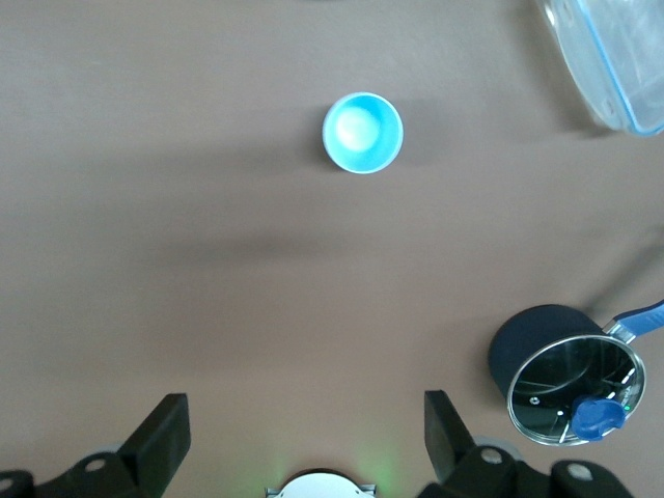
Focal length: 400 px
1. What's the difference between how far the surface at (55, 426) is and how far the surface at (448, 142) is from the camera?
~149 mm
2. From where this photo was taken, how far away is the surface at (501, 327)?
~571 mm
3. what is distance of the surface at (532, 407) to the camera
~555 mm
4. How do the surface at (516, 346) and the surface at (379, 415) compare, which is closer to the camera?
The surface at (516, 346)
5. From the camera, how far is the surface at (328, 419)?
~630 mm
